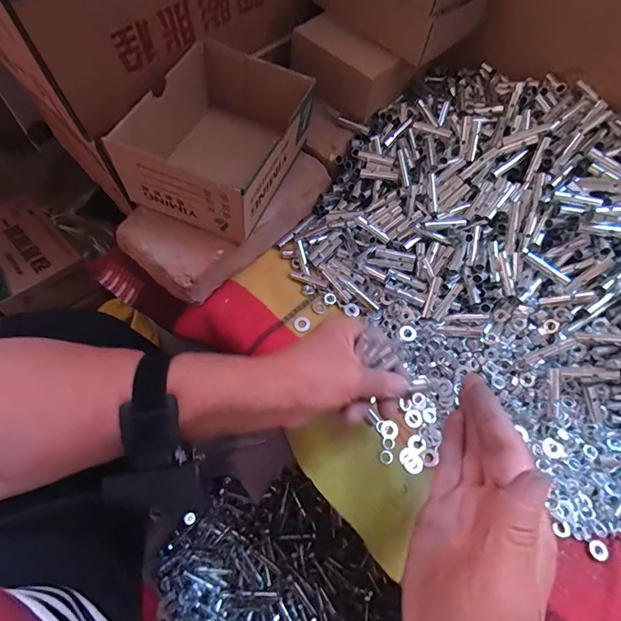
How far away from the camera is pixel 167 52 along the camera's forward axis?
0.416 meters

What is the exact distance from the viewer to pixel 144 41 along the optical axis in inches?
15.24

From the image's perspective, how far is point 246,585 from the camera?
0.536 metres

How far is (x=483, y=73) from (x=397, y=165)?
0.652 ft

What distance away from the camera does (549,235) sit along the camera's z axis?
385mm

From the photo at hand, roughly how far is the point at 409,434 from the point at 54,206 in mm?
1020

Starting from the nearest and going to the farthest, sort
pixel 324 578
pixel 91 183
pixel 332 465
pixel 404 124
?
pixel 332 465, pixel 404 124, pixel 324 578, pixel 91 183

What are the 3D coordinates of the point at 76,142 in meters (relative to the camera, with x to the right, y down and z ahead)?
(-0.341, -0.245, 0.568)

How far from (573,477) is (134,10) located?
22.74 inches

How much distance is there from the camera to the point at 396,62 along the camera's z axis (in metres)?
0.442

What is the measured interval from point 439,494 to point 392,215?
300 millimetres

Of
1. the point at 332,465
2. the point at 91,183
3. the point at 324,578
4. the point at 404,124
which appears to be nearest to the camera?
the point at 332,465

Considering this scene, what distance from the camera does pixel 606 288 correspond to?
1.150ft

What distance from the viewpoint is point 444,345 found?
1.295 feet

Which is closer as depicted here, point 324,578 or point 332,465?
point 332,465

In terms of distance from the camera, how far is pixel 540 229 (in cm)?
37.9

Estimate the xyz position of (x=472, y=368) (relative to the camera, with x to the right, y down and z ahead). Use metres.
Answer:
(0.160, 0.057, 0.386)

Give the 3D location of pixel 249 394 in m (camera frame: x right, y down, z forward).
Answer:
(-0.042, 0.057, 0.263)

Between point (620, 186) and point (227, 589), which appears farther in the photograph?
point (227, 589)

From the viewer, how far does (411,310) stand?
1.347 ft

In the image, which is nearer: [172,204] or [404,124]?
[172,204]

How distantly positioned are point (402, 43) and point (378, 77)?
41 millimetres

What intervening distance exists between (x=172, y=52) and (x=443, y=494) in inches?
19.39
